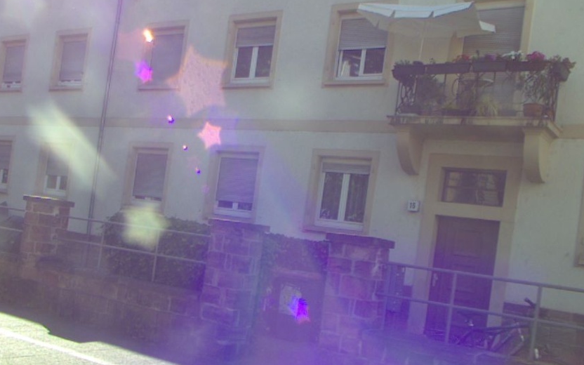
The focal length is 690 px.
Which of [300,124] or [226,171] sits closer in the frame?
[300,124]

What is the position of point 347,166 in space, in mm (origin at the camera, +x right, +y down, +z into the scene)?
(1123, -313, 14618)

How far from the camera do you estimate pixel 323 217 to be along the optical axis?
49.4 ft

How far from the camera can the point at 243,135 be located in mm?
15909

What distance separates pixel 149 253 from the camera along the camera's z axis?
928 cm

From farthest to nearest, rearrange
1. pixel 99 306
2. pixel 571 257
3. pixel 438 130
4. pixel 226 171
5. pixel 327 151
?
pixel 226 171, pixel 327 151, pixel 438 130, pixel 571 257, pixel 99 306

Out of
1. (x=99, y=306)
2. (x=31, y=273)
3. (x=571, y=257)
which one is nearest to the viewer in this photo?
(x=99, y=306)

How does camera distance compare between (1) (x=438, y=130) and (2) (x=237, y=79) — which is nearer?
(1) (x=438, y=130)

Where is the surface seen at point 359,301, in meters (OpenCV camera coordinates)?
(0.69, 1.21, 7.36)

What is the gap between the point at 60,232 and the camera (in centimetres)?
1029

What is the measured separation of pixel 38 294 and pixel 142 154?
26.6ft

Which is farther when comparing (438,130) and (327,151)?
(327,151)

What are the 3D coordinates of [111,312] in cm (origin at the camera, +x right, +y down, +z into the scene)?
(-244, 168, 906)

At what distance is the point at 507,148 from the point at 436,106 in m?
1.47

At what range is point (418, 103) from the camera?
42.5ft

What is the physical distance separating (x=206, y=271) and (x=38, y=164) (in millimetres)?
12797

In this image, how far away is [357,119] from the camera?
14460 mm

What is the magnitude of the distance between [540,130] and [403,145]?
7.73 ft

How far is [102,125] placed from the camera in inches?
721

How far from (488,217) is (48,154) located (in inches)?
498

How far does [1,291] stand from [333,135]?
24.3 ft

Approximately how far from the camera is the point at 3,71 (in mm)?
21257

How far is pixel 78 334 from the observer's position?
8.39 metres
